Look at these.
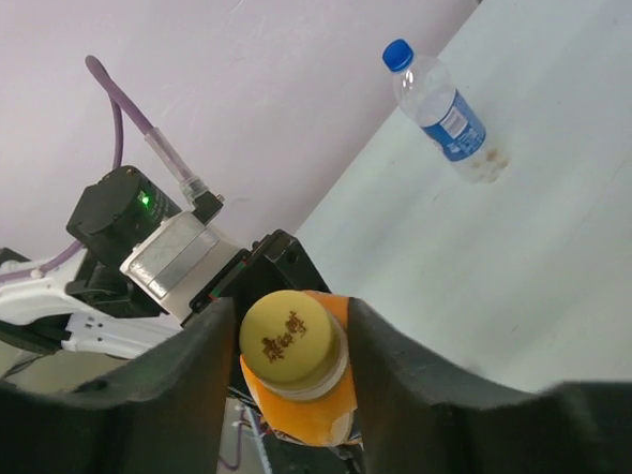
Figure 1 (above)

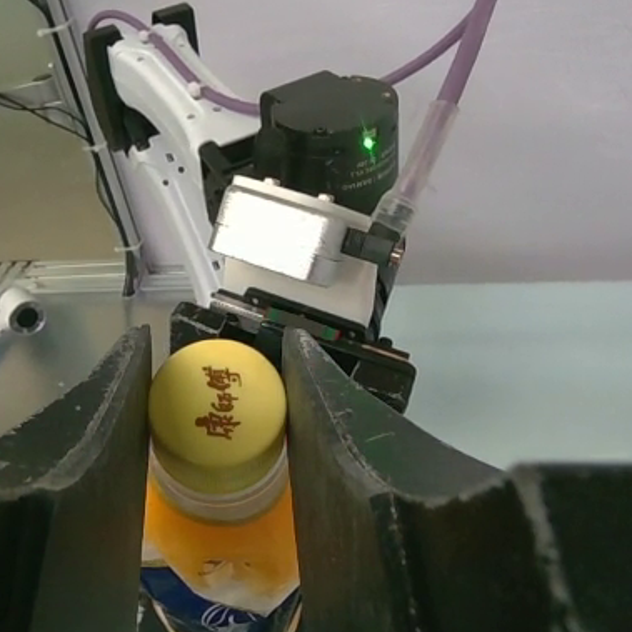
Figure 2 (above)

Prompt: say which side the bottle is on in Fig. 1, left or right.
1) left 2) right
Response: 2

